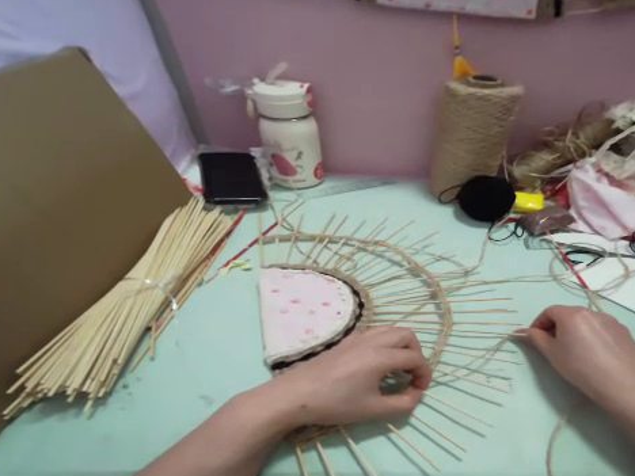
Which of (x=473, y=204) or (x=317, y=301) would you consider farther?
(x=473, y=204)

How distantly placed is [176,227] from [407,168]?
1.185 feet

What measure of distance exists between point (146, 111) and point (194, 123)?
11.3cm

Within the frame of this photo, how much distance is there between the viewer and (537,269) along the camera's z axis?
1.550 ft

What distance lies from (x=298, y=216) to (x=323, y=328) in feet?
0.895

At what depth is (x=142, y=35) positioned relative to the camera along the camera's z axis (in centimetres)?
63.3

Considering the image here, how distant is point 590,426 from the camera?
276 millimetres

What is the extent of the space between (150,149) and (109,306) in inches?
9.76

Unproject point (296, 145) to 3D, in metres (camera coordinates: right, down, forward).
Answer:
(-0.021, -0.164, 0.654)

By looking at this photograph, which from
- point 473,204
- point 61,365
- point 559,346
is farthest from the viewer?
point 473,204

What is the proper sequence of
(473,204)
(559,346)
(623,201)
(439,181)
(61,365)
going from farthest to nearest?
(473,204) → (439,181) → (623,201) → (61,365) → (559,346)

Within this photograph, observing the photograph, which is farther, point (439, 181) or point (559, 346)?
point (439, 181)

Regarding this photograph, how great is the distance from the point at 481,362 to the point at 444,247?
218 mm

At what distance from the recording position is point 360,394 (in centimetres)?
28.3

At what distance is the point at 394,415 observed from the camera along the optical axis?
11.50 inches

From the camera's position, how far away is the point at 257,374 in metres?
0.373

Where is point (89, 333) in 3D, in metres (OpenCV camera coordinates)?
(-0.190, 0.111, 0.394)

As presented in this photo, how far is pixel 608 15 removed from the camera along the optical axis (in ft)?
1.739

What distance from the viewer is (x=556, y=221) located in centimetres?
52.7

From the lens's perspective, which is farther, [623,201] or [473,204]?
[473,204]

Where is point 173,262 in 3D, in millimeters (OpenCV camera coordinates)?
(-148, 39, 495)

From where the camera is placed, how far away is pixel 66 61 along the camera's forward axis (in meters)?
0.472

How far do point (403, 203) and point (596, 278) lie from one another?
298 mm
